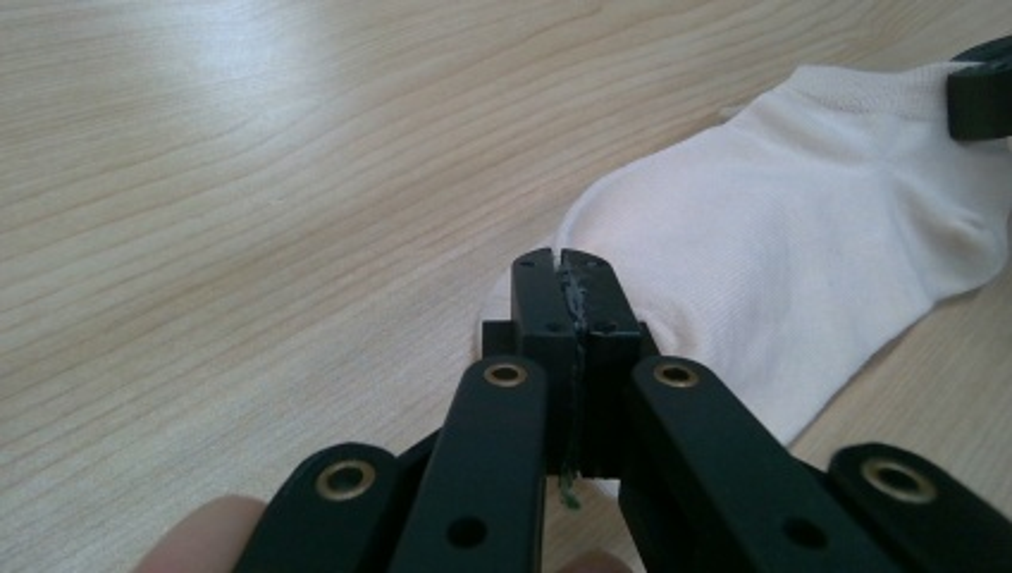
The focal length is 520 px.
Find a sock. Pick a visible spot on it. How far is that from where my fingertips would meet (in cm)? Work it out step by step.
Where the fingertips would meet: at (550, 321), depth ≈ 11.4 cm
Sock: at (788, 232), depth ≈ 15.0 cm
Forward = object depth − fingertip depth = 15.0 − 11.4 = 3.6 cm
Right of the fingertips ≈ 7.3 cm
Down from the fingertips ≈ -2.3 cm
Total distance = √(forward² + right² + down²) = √(3.6² + 7.3² + (-2.3)²) = 8.5 cm
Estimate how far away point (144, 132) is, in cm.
15.4
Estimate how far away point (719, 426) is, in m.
0.064
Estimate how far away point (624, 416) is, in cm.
8.3
